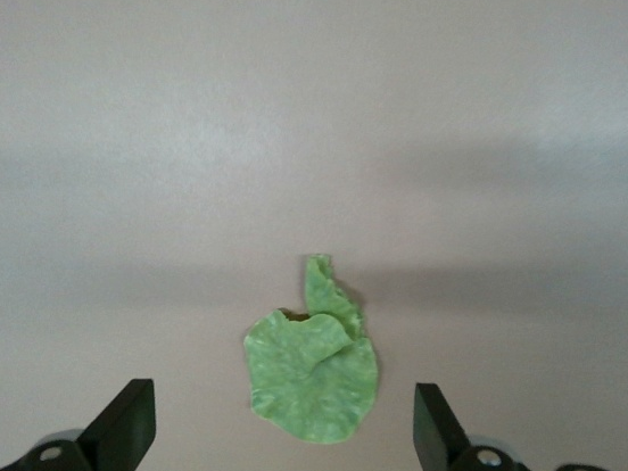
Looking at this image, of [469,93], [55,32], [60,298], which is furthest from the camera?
[60,298]

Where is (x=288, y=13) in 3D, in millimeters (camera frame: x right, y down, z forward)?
(-18, -152, 301)

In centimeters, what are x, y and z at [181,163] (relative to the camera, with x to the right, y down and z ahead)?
(-9.9, -5.4, 32.7)

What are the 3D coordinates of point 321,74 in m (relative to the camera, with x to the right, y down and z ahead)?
(0.005, -0.112, 0.306)

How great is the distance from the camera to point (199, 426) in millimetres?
365

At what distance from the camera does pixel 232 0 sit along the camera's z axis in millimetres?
304

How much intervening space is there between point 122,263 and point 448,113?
0.884ft

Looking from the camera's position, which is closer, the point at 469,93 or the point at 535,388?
the point at 469,93

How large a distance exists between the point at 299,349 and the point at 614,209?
0.243m

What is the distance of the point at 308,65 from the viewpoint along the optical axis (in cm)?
30.6

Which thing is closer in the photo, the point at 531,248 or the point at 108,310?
the point at 531,248

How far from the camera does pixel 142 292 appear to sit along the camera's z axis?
0.349 meters

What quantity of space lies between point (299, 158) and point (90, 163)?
161 mm

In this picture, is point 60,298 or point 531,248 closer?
point 531,248

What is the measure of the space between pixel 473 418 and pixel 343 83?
0.269 metres

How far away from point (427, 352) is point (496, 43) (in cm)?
22.2

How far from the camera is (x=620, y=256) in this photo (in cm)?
30.6

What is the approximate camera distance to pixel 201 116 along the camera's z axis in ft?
1.049

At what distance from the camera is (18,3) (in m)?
0.320

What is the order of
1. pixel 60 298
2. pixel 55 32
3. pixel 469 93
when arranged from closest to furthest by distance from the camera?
pixel 469 93
pixel 55 32
pixel 60 298

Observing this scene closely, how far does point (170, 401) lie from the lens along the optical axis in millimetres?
364

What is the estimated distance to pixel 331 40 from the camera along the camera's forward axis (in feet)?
0.988

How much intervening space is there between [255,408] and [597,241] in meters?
0.285
